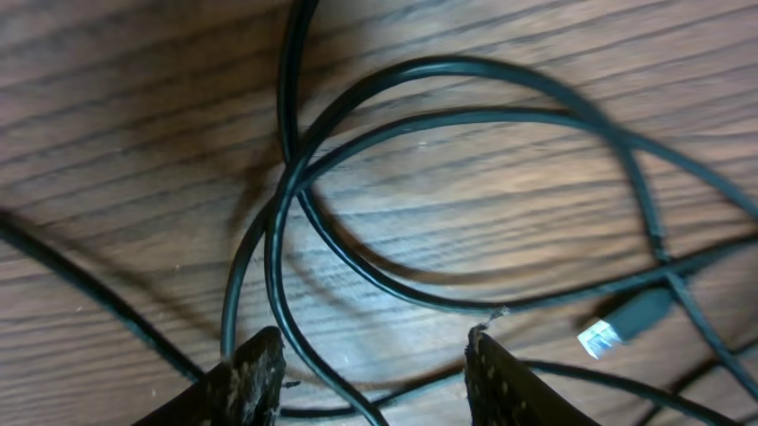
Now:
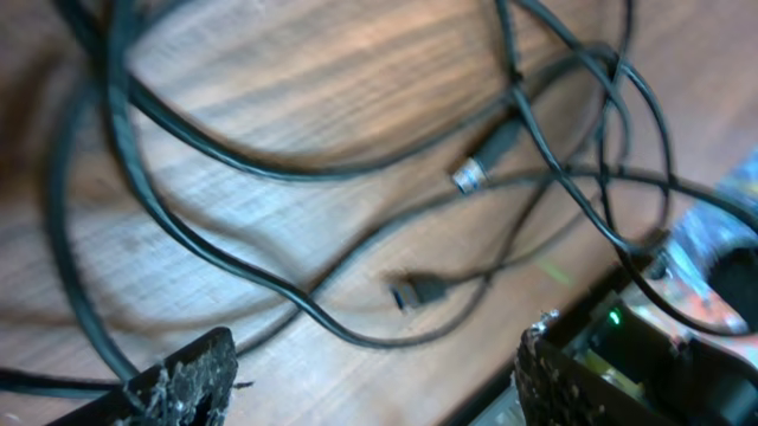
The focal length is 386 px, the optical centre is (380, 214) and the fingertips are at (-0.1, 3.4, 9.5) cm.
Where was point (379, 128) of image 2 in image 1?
[509, 263]
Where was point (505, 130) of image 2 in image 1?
[650, 297]
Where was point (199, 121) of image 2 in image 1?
[344, 223]
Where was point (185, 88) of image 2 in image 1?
[352, 196]
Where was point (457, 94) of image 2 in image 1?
[600, 249]
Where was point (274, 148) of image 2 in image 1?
[401, 258]
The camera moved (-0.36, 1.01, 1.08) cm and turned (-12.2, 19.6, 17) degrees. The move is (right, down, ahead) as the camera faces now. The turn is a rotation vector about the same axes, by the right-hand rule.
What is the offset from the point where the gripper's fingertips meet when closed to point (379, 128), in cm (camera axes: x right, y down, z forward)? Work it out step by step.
In image 1: (509, 263)
Lens distortion: small
Corrected for the turn = (509, 263) rotated by (12.2, -19.6, -17) degrees = (370, 162)
Shift in y = 162 - 128 = 34 px
Pixels from centre = 162 - 214 = -52 px
Depth = (focal length × move down - pixels from centre × move ahead) / shift = (386 × 1.01 - (-52) × 1.08) / 34 = (389.86 - (-56.16)) / 34 = 446.02 / 34 = 13.1 cm
Right of the camera = (x - centre x) × depth / focal length = (379 - 380) × 13.1 / 386 = 0.0 cm
Down from the camera = (y - centre y) × depth / focal length = (128 - 214) × 13.1 / 386 = -2.9 cm
From the fingertips = (right, down, depth) - fingertips = (0.0, -2.9, 13.1) - (-0.1, 3.4, 9.5) = (0.1, -6.3, 3.6) cm
Between the fingers? no
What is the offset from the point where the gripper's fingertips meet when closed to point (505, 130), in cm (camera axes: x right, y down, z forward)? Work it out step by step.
In image 1: (650, 297)
Lens distortion: small
Corrected for the turn = (650, 297) rotated by (12.2, -19.6, -17) degrees = (486, 156)
Shift in y = 156 - 130 = 26 px
Pixels from centre = 156 - 214 = -58 px
Depth = (focal length × move down - pixels from centre × move ahead) / shift = (386 × 1.01 - (-58) × 1.08) / 26 = (389.86 - (-62.64)) / 26 = 452.5 / 26 = 17.4 cm
Right of the camera = (x - centre x) × depth / focal length = (505 - 380) × 17.4 / 386 = 5.6 cm
Down from the camera = (y - centre y) × depth / focal length = (130 - 214) × 17.4 / 386 = -3.8 cm
From the fingertips = (right, down, depth) - fingertips = (5.6, -3.8, 17.4) - (-0.1, 3.4, 9.5) = (5.7, -7.2, 7.9) cm
Between the fingers? no
